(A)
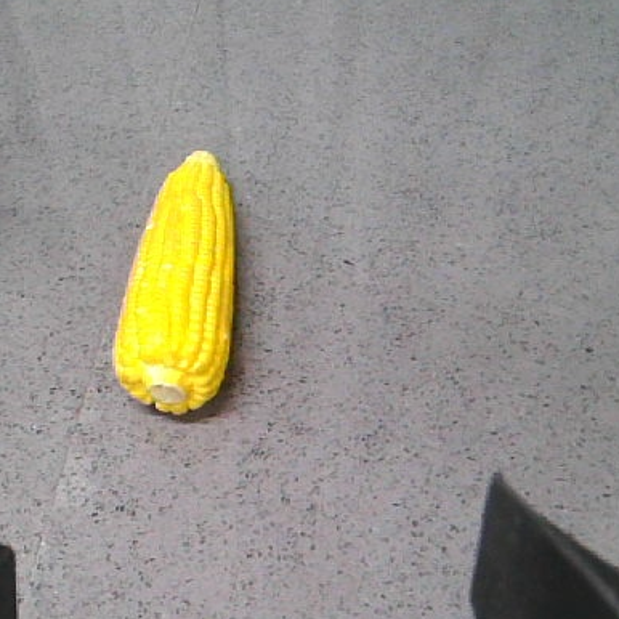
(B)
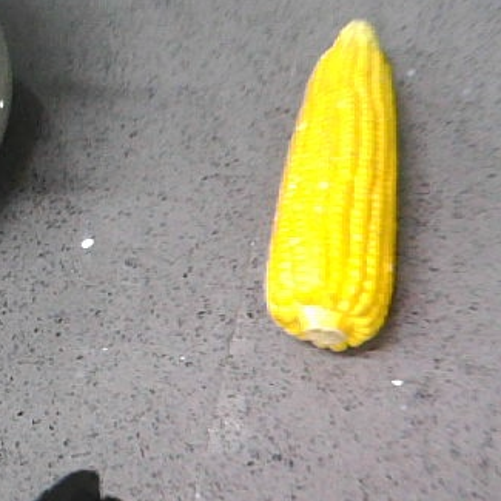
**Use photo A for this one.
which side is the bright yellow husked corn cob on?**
left

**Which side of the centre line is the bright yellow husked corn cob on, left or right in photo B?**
right

